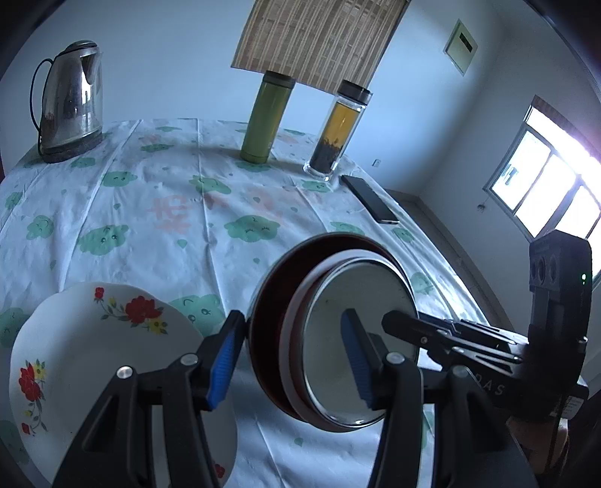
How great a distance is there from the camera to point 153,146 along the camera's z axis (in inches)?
13.94

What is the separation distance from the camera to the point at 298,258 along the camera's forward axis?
12.9 cm

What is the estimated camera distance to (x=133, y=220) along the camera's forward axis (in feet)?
0.742

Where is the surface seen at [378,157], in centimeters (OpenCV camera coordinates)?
(95.1, -110.9, 227.3)

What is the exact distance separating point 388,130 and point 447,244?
1.700m

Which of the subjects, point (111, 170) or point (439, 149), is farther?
point (439, 149)

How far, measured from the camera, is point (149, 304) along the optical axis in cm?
13.6

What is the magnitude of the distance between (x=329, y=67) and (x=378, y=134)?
2.987 ft

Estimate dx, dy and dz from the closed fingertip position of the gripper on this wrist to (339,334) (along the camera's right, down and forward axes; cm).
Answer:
(3.2, 1.9, 2.0)

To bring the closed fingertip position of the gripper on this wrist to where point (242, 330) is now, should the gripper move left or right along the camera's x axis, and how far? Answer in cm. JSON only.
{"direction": "left", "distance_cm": 2.6}

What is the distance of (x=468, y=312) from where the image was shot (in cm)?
34.3

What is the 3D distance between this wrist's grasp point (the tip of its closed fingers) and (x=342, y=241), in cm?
5.5

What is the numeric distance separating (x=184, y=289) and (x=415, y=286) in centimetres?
32.8

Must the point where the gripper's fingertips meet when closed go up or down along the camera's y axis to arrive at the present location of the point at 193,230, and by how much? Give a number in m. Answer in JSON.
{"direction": "up", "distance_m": 0.065}

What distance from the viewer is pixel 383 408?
6.3cm

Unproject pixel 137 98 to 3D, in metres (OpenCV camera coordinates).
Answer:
(-1.074, -1.090, 1.013)

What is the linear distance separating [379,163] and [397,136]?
0.392 m

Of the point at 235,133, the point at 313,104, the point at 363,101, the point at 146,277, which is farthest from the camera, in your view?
the point at 313,104

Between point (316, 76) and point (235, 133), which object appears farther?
point (316, 76)

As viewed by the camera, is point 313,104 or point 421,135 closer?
point 313,104

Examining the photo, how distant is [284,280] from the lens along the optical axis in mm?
122

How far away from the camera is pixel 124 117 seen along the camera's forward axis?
41.88 inches

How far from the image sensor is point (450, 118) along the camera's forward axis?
2018mm

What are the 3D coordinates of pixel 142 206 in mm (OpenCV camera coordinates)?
(-196, -65, 246)

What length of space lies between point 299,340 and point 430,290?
0.333 meters

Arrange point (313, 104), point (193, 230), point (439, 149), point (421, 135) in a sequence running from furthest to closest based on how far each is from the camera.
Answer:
point (439, 149), point (421, 135), point (313, 104), point (193, 230)

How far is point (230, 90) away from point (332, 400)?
1797 millimetres
